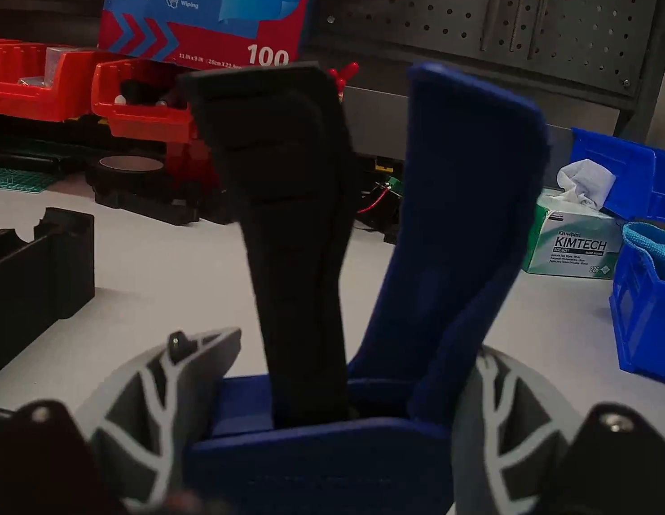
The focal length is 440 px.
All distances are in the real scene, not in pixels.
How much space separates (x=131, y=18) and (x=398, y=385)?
0.391 meters

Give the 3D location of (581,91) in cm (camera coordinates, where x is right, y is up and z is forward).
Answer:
(34.8, 22.7, 56.4)

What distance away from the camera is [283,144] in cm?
7.8

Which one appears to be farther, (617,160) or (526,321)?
(617,160)

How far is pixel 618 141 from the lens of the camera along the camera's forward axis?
17.82 inches

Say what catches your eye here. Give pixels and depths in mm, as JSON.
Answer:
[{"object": "blue grip", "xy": [462, 215], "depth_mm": 87}]

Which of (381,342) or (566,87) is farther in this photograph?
(566,87)

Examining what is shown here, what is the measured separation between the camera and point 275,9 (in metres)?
0.350

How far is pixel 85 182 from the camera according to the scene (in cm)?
50.5

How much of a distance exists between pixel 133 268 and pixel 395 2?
0.452 m

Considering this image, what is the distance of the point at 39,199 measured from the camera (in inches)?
16.96

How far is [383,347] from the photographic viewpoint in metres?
0.103

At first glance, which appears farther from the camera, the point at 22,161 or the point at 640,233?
the point at 22,161

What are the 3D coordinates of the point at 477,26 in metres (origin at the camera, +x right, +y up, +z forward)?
(0.190, 0.299, 0.531)

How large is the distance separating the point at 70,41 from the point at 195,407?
0.651m

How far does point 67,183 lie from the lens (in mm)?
492

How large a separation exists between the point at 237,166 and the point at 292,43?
13.08 inches

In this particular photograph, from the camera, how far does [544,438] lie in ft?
0.265
